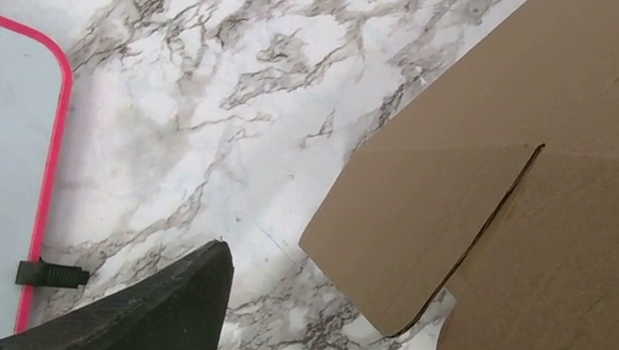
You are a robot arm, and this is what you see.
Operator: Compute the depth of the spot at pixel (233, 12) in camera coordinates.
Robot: It's about 0.381 m away.
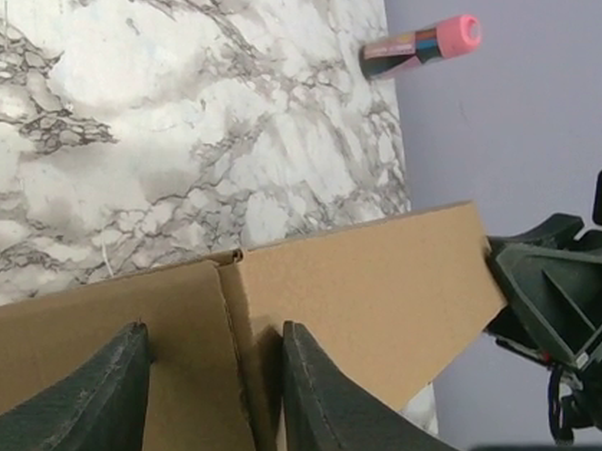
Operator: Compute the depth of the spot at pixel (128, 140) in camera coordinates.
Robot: It's about 0.380 m away.
